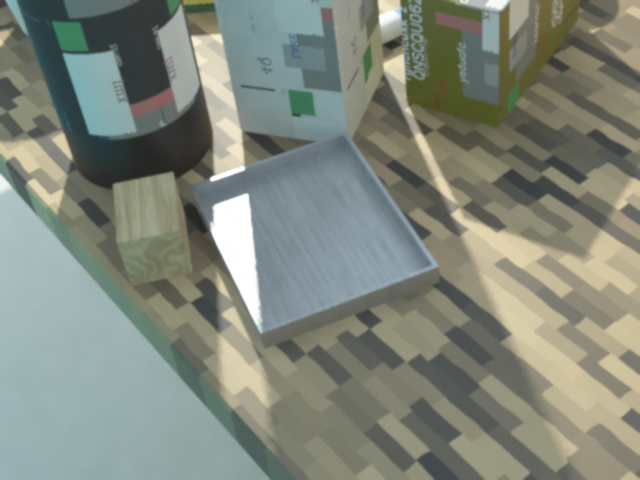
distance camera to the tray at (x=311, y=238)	60.2 centimetres
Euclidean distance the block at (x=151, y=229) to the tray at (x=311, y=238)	8.8 centimetres
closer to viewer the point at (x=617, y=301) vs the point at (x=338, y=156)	the point at (x=617, y=301)
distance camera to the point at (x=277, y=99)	64.9 centimetres
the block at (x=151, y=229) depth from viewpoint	57.7 centimetres
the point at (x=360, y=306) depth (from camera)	56.1 centimetres
